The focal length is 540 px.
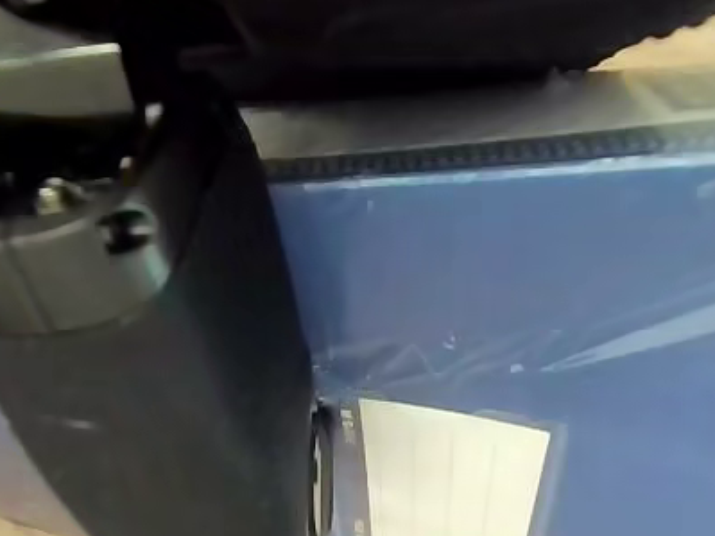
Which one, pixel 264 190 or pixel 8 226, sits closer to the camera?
pixel 8 226

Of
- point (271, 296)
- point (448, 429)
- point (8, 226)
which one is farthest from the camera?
point (448, 429)

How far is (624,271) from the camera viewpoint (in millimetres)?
69

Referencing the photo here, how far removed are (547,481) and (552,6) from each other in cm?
8.0

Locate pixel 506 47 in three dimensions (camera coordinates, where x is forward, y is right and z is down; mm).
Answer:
(65, 18, -27)

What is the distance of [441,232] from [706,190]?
3.0cm

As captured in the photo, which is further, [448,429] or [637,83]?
[448,429]

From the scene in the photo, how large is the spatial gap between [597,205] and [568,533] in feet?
0.255

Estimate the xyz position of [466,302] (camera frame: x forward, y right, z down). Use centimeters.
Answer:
(7.6, 1.5, 0.5)

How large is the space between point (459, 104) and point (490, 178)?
1.5 centimetres

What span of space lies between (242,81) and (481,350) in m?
0.051

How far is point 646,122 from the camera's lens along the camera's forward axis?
64mm

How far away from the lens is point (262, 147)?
7.2 cm

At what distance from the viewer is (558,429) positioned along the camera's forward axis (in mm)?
90

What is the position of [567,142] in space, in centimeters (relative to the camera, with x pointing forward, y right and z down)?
(6.3, 2.5, -1.5)

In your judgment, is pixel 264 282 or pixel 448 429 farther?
pixel 448 429

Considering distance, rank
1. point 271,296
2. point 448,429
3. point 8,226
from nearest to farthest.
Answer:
point 8,226 < point 271,296 < point 448,429

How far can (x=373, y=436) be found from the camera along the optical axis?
0.099m

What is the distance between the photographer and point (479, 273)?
0.237ft

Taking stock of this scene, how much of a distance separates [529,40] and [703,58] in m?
0.073

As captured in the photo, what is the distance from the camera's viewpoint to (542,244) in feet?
0.223

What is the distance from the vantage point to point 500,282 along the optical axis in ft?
0.238

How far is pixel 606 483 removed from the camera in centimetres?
9.7
